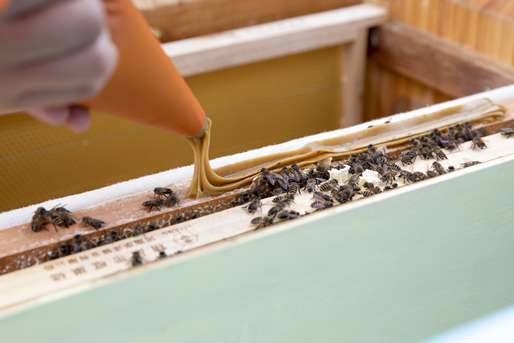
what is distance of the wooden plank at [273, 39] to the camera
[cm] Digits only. 55.7
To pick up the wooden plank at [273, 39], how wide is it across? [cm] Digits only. 2.9
